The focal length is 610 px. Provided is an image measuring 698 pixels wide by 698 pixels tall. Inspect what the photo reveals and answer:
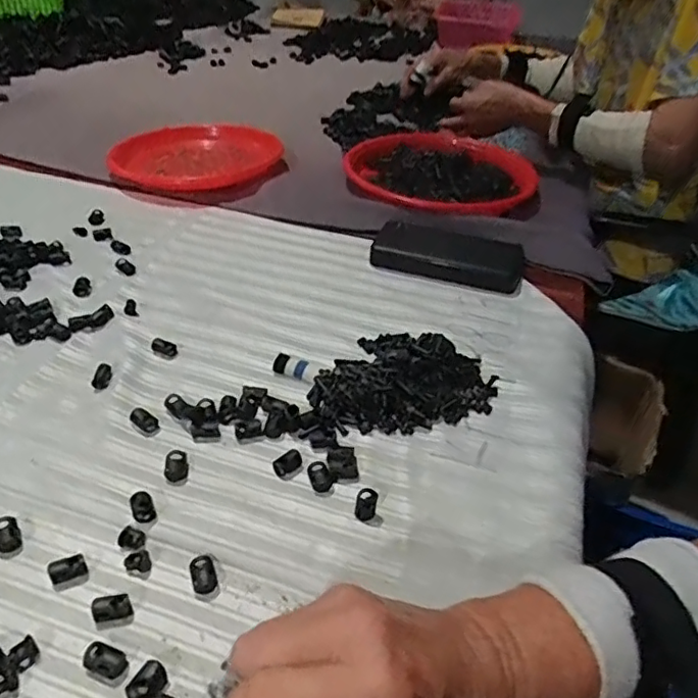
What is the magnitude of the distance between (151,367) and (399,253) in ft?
0.89

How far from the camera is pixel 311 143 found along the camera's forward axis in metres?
0.84

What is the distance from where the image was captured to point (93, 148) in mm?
828

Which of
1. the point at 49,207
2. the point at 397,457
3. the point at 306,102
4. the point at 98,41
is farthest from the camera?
the point at 98,41

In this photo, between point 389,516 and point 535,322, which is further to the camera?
point 535,322

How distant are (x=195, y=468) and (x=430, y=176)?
47.7cm

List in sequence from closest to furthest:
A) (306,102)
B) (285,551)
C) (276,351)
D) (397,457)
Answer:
(285,551) < (397,457) < (276,351) < (306,102)

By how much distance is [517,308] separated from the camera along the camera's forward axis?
563 mm

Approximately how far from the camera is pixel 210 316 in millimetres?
560

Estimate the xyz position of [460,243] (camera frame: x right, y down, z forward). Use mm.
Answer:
(116, -109, 630)

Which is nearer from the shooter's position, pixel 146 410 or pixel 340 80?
pixel 146 410

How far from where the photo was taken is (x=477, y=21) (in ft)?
3.37

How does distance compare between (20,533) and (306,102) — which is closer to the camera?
(20,533)

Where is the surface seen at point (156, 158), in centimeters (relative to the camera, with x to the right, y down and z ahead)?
(-25.4, -25.1, 80.2)

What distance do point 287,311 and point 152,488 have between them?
221 mm

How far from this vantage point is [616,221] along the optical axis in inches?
27.08

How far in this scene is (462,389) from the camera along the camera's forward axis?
0.48 metres

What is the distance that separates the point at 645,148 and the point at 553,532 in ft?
1.39

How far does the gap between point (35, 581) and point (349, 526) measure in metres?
0.19

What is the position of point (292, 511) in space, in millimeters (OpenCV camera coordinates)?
(-37, 105, 393)

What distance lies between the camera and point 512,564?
1.193 feet

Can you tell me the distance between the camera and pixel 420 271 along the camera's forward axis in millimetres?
608

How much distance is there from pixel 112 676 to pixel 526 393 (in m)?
0.34
